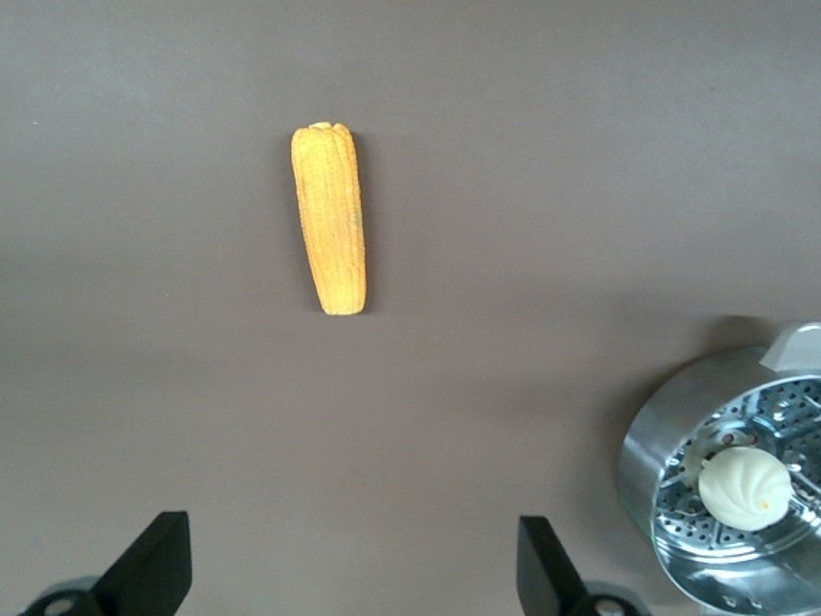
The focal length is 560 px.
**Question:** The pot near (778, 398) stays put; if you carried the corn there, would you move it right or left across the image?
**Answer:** right

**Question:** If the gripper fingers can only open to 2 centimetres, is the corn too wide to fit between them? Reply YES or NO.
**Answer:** YES.

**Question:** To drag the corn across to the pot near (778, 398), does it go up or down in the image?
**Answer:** down

